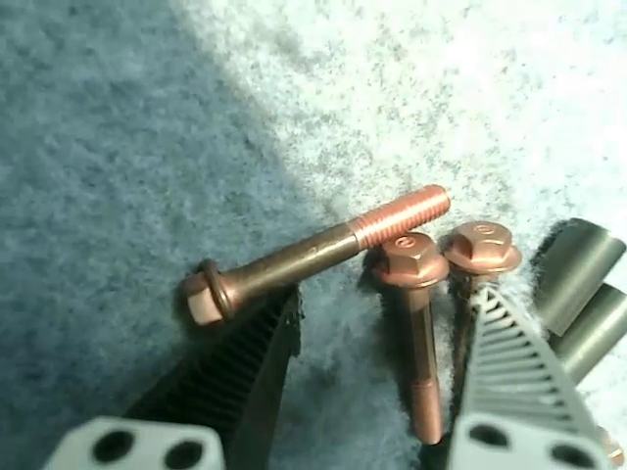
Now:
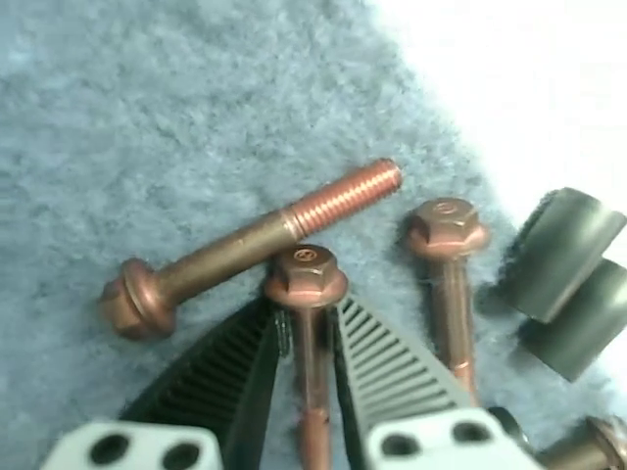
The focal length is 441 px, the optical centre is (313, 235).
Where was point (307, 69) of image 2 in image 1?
[376, 100]
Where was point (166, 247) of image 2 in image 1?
[236, 250]
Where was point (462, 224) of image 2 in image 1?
[502, 243]
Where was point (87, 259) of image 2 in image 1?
[160, 257]
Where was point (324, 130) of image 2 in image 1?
[386, 155]
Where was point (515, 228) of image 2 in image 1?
[531, 252]
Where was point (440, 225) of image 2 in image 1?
[483, 243]
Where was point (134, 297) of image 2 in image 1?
[219, 293]
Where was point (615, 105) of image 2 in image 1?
[616, 153]
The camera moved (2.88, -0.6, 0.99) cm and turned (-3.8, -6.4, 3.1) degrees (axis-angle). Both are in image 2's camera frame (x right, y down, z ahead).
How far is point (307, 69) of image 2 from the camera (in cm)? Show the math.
Same point in image 1: (376, 100)
Lens distortion: small
With the camera's turn undone = (376, 100) rotated by (3.8, 6.4, -3.1) degrees = (421, 59)
Parallax in x = 421 − 307 = 114 px
Pixels from centre = 421 − 313 = 108 px
Depth = (focal length × move right − pixels from centre × move ahead) / parallax = (441 × 2.88 − 108 × 0.99) / 114 = (1270.08 − 106.92) / 114 = 1163.16 / 114 = 10.2 cm
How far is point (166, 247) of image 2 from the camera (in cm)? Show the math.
Same point in image 1: (236, 250)
Lens distortion: small
With the camera's turn undone = (236, 250) rotated by (3.8, 6.4, -3.1) degrees = (286, 223)
Parallax in x = 286 − 166 = 120 px
Pixels from centre = 286 − 313 = -27 px
Depth = (focal length × move right − pixels from centre × move ahead) / parallax = (441 × 2.88 − (-27) × 0.99) / 120 = (1270.08 − (-26.73)) / 120 = 1296.81 / 120 = 10.8 cm
